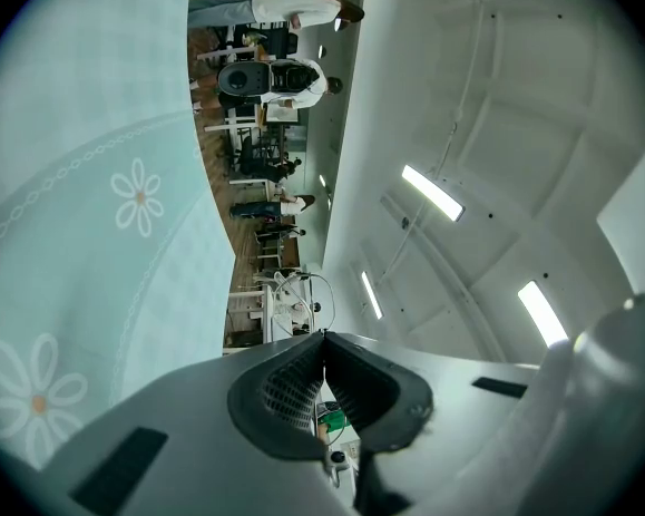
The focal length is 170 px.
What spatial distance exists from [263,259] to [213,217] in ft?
15.465

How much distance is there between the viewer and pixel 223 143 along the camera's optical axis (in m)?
2.213

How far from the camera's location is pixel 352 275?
5574mm

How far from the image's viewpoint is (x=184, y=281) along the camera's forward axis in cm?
39.3

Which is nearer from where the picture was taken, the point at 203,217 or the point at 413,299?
the point at 203,217

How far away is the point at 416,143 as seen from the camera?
276.7 centimetres

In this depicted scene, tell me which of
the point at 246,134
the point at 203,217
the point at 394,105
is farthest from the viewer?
the point at 246,134

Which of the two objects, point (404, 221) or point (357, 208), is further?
point (357, 208)

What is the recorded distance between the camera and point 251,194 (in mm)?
4246

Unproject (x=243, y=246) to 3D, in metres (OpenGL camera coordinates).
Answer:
(-1.742, 0.240, -3.491)

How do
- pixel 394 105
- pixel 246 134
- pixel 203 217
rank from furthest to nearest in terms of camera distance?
pixel 246 134, pixel 394 105, pixel 203 217

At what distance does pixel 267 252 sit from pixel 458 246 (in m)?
4.889

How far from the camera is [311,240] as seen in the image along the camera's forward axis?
17.412 ft

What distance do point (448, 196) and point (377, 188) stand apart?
2421 mm

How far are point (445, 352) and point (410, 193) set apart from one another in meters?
3.301

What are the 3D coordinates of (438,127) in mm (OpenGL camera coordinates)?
(2104, 2341, -2199)

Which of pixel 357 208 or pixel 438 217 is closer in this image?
pixel 438 217

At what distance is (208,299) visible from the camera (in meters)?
0.532

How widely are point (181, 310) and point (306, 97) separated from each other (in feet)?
6.392

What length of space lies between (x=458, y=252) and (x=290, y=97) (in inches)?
123.66

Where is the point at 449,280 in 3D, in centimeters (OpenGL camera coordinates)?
(214.2, -38.9, -244.7)

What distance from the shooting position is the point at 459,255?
2.309m

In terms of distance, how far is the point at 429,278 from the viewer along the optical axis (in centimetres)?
301.2
